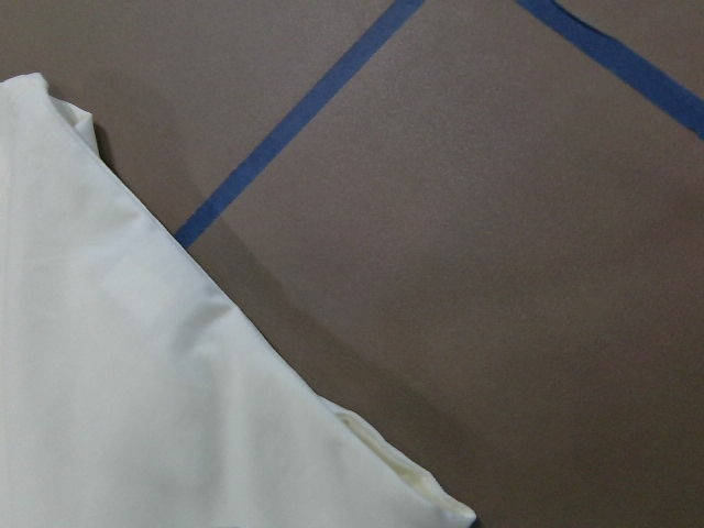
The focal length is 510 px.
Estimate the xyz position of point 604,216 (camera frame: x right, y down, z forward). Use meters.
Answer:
(0.084, -0.015, 0.169)

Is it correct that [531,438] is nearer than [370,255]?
Yes

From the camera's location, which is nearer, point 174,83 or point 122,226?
point 122,226

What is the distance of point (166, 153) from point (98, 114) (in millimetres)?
50

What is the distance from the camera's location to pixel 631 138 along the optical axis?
0.559ft

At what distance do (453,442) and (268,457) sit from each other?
67 mm

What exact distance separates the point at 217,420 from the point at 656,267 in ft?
0.533

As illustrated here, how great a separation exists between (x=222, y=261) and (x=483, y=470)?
0.128m

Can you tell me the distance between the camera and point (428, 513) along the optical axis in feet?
0.546

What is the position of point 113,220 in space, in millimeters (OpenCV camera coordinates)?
(-101, -18, 215)

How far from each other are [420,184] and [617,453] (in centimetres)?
11.1

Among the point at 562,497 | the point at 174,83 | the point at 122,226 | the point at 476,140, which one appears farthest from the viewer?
the point at 174,83

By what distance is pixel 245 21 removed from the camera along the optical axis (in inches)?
9.12

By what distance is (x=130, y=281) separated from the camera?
209 mm

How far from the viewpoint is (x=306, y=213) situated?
205 millimetres

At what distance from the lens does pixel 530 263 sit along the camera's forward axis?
6.87 inches

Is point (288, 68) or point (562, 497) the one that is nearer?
point (562, 497)

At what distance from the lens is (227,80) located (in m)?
0.229

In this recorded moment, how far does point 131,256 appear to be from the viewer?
0.211m

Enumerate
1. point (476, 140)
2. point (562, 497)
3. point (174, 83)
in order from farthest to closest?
point (174, 83) → point (476, 140) → point (562, 497)

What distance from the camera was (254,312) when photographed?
8.07 inches

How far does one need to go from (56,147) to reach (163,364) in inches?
4.39

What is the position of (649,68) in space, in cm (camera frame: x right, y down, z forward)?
(10.0, -6.6, 17.2)
